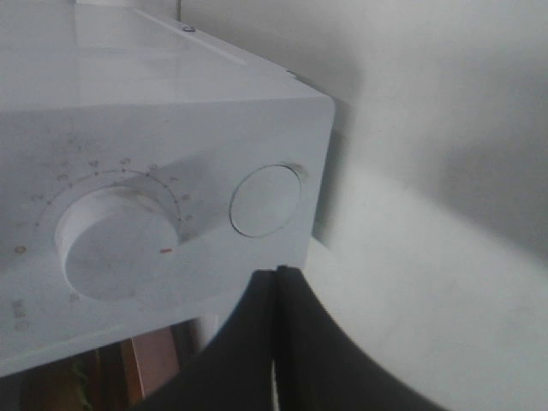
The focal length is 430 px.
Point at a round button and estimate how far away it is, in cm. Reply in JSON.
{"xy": [265, 199], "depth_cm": 17.9}
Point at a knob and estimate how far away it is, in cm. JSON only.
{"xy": [116, 245], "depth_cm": 13.6}
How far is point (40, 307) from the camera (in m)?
0.152
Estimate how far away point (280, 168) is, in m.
0.175
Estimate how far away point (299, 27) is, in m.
0.221
